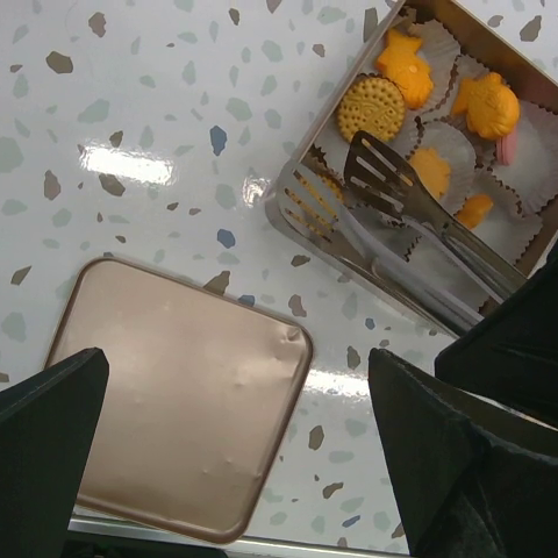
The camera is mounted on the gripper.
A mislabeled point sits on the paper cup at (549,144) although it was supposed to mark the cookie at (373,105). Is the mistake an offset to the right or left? right
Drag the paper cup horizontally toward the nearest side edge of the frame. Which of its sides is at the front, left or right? right
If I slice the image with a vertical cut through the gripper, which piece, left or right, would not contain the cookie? left
